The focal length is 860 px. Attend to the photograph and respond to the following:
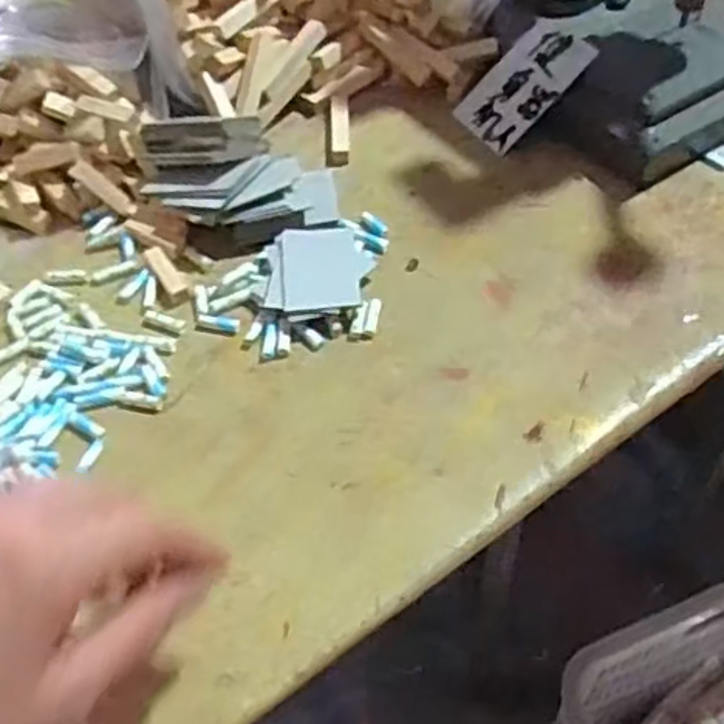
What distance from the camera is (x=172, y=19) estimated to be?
529 millimetres

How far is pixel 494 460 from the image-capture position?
1.345 feet

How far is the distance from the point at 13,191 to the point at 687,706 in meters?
0.875

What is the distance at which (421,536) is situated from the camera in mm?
388

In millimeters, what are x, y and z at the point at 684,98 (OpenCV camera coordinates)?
(192, -157, 513)

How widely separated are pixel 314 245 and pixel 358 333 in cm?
6.2

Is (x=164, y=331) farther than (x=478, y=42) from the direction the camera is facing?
No

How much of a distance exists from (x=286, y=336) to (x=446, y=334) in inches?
3.36

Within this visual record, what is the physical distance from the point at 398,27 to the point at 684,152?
0.675ft

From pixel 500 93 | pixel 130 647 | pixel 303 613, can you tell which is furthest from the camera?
pixel 500 93

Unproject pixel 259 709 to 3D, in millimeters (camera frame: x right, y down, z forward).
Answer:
(-41, 140, 344)

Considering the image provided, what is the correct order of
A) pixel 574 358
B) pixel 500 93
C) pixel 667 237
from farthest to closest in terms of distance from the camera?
pixel 500 93 > pixel 667 237 > pixel 574 358

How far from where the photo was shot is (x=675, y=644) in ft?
2.687

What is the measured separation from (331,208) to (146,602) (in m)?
0.280

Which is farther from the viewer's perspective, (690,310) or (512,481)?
(690,310)

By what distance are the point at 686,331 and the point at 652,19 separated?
250 mm

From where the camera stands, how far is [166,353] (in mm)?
457

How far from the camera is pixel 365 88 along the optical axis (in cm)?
59.0

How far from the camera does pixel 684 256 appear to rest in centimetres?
48.3

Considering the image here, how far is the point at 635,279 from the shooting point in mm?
477

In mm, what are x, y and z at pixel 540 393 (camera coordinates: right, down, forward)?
(90, 16, 433)

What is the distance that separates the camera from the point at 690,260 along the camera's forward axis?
479 millimetres
